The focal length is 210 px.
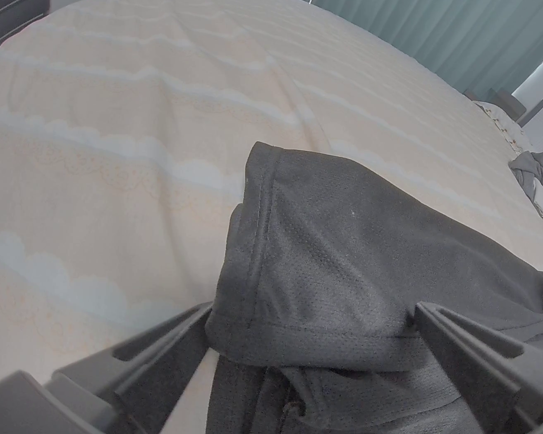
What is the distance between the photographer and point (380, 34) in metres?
0.97

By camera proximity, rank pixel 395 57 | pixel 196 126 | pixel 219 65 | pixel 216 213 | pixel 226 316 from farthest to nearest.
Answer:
pixel 395 57 > pixel 219 65 > pixel 196 126 > pixel 216 213 > pixel 226 316

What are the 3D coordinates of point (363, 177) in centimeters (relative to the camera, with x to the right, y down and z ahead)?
(5.5, -2.4, 12.0)

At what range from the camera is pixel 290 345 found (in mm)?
73

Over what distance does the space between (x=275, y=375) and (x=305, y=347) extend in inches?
0.79

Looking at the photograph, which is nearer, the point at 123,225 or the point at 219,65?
the point at 123,225

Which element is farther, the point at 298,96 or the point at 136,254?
the point at 298,96

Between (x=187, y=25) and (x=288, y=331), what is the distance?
339 millimetres

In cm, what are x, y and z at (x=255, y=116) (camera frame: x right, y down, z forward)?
(-1.4, -7.4, 15.0)

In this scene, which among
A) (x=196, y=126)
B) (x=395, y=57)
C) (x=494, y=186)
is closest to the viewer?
(x=196, y=126)

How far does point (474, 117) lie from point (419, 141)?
2.430 feet

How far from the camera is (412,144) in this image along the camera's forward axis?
0.21 meters

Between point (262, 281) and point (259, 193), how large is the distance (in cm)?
4.4

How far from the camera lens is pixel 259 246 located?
94 millimetres

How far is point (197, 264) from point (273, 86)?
0.17 metres

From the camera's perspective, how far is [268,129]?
14.7cm

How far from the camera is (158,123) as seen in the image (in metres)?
0.12

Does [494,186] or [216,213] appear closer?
[216,213]

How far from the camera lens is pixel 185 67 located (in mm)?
159

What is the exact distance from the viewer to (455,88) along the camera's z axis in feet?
3.58

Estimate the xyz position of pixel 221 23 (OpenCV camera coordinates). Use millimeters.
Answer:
(-86, -269, 238)

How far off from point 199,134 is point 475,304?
0.749 feet

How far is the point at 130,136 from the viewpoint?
0.11m
